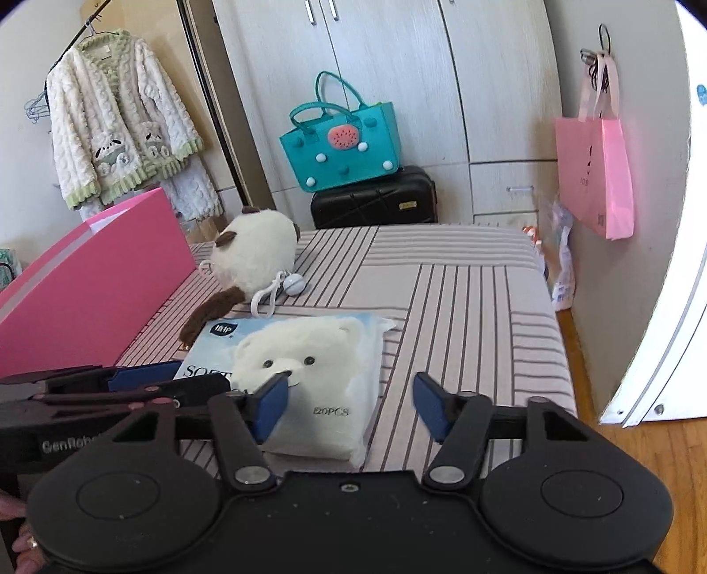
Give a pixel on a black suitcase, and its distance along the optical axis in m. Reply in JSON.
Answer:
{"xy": [376, 198], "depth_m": 0.821}

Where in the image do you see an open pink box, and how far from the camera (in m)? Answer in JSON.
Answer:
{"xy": [89, 282], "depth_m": 0.218}

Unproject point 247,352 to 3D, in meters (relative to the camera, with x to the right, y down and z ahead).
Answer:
(-0.062, 0.028, 0.193)

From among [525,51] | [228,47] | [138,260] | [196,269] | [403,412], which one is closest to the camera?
[403,412]

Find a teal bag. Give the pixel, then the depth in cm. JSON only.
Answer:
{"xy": [340, 141], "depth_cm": 76.3}

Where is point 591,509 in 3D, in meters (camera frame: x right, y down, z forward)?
(0.044, 0.037, 0.038)

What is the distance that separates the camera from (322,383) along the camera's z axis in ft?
0.519

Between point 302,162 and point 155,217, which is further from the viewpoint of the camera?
point 302,162

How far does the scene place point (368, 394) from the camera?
159 millimetres

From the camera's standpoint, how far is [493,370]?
6.47 inches

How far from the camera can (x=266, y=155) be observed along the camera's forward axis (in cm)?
99.7

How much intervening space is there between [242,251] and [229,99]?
116.0cm

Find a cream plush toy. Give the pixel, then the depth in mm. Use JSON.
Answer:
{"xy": [256, 256], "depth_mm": 242}

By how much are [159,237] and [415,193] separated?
2.160 feet

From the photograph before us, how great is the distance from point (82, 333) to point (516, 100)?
1099mm

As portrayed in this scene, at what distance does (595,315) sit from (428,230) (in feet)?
2.510

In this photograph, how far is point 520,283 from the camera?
0.216 m

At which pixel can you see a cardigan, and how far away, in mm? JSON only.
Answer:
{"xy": [119, 123], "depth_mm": 736}

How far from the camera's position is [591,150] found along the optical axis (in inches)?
19.92

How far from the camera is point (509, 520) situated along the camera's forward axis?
42 mm

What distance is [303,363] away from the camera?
0.174 meters

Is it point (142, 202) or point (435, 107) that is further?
point (435, 107)

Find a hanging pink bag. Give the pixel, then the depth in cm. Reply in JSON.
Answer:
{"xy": [596, 168], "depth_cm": 49.6}
